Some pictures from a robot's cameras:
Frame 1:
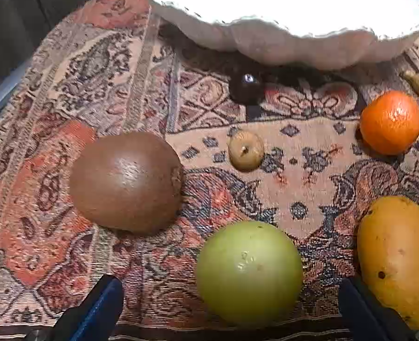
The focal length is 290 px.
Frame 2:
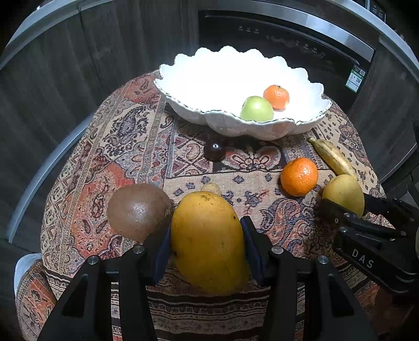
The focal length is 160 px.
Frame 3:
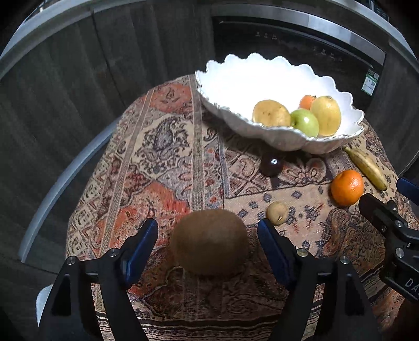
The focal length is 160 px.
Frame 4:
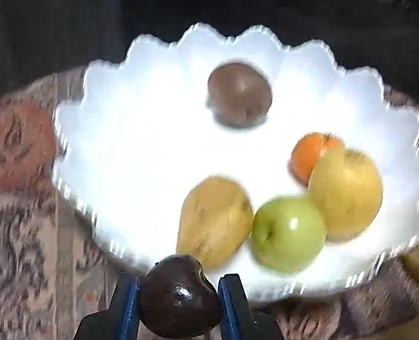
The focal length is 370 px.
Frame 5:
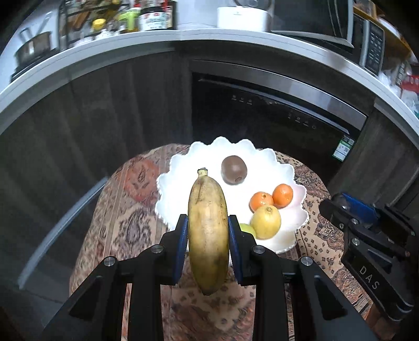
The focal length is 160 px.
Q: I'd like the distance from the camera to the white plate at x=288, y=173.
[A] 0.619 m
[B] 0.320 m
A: B
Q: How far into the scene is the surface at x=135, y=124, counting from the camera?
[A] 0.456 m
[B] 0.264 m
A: A
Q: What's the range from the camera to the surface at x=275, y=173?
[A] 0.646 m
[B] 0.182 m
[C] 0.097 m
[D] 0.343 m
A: D
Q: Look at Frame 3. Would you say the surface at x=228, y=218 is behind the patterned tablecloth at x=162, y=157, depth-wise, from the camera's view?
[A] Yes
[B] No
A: B
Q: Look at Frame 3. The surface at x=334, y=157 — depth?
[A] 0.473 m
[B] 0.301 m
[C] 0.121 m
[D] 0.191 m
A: D
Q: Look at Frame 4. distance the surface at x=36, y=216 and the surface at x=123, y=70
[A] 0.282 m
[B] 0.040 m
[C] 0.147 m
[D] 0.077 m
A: C
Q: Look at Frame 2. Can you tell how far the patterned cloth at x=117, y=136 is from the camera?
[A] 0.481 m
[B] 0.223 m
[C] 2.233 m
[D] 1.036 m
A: B
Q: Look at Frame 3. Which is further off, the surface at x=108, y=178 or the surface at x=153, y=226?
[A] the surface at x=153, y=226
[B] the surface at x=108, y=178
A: B
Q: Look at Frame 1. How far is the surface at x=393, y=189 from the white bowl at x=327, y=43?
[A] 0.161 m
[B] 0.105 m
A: B
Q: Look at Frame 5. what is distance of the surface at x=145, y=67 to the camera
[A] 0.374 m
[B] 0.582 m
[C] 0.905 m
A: A
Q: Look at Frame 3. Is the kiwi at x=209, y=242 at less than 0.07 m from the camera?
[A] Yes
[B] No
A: B
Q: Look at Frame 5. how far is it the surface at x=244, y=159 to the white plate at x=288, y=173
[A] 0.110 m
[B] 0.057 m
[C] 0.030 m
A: A
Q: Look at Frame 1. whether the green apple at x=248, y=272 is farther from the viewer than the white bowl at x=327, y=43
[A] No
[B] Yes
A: A
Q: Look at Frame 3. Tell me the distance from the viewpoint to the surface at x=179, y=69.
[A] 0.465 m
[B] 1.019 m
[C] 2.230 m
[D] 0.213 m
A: A
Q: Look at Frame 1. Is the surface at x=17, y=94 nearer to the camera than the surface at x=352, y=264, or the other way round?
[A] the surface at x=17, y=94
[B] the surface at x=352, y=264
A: B
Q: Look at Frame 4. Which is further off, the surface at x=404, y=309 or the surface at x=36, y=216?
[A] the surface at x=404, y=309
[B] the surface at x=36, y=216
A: B
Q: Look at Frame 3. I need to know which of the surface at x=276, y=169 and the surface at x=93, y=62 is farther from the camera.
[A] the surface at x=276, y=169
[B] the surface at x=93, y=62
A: B
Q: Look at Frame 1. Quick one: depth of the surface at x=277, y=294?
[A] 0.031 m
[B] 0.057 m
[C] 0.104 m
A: C
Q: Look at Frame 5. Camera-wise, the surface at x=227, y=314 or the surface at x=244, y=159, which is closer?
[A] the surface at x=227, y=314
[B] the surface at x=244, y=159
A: A
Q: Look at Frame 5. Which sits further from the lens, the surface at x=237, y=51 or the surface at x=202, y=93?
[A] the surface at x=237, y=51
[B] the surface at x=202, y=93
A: B
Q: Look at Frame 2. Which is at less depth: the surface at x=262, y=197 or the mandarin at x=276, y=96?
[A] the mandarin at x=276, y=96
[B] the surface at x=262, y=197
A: B
